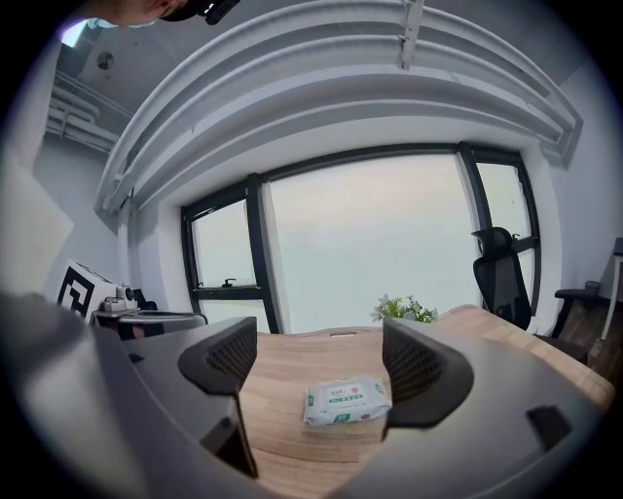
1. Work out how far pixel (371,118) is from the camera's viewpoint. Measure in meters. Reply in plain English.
Pixel (371,118) appears at a camera distance of 0.612 m.
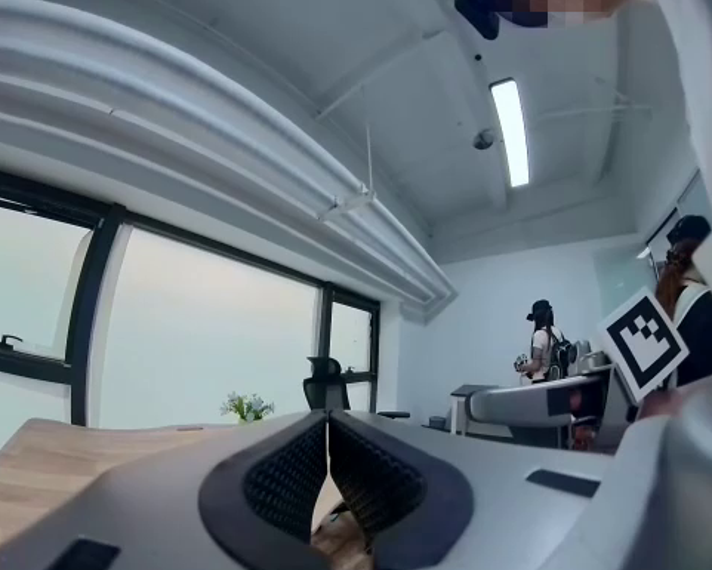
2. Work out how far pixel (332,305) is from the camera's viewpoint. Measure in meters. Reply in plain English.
Pixel (332,305) appears at a camera distance of 2.105 m.
